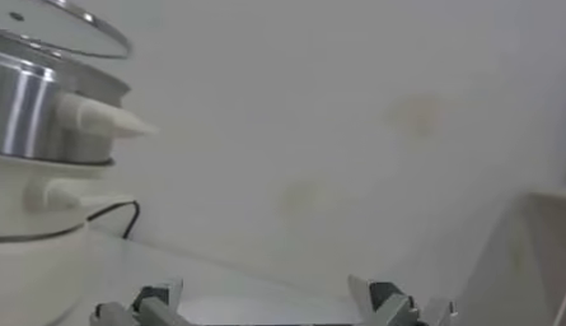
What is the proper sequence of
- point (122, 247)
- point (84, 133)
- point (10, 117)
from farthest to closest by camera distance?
point (122, 247)
point (84, 133)
point (10, 117)

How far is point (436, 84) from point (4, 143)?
61.1 centimetres

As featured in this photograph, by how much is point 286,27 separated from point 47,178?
486 millimetres

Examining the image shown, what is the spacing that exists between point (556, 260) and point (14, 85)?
76.4 cm

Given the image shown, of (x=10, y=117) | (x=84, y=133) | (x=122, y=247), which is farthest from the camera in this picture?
(x=122, y=247)

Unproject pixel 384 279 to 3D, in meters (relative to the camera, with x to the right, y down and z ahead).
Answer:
(0.165, 0.190, 0.693)

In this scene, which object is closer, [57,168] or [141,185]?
[57,168]

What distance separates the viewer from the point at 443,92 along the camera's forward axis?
688mm

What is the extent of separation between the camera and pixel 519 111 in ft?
2.27

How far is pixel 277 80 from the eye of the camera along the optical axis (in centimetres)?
68.0

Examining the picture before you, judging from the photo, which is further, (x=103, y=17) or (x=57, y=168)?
(x=103, y=17)

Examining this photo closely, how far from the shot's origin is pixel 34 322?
1.002 feet

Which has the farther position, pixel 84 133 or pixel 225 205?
pixel 225 205

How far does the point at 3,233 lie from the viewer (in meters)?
0.27

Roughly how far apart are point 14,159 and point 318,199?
1.607 ft

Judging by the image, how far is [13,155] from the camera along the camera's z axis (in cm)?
25.8

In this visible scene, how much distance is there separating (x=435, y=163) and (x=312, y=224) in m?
0.22

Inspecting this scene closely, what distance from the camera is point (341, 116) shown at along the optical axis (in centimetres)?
68.4

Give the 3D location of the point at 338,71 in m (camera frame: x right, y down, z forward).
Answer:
(0.086, -0.142, 0.682)

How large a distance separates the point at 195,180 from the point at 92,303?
297 mm

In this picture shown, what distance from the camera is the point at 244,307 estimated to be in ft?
1.59

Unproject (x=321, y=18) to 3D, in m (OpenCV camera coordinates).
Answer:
(0.058, -0.225, 0.679)

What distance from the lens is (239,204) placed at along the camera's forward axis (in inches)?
26.82
